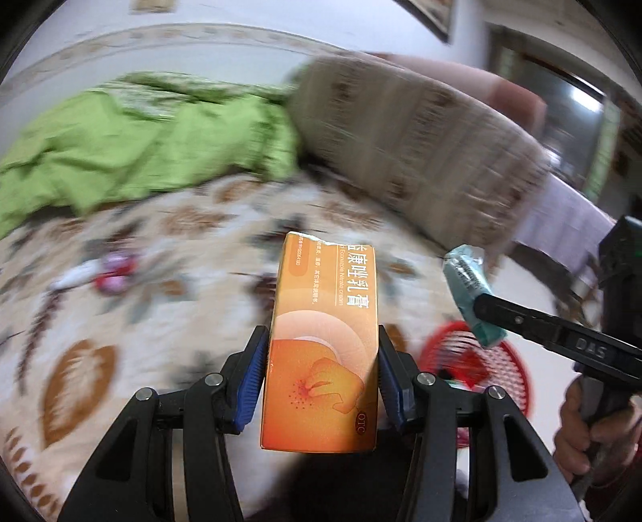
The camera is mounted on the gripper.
[request] Checking: how far is the spot at x=264, y=102 from the spot at x=266, y=439 in millimetres? Number only.
[reply] 907
[request] Checking: how far is the spot at x=479, y=104 from my camera right now in millimetres? Number only.
[reply] 343
[request] Determine whether the spot at x=266, y=439 is positioned farther from the camera than the spot at x=153, y=163. (yes/no)
[reply] No.
[request] What's the distance to the spot at x=350, y=458 from the camera position in millimetres? Number only.
[reply] 182
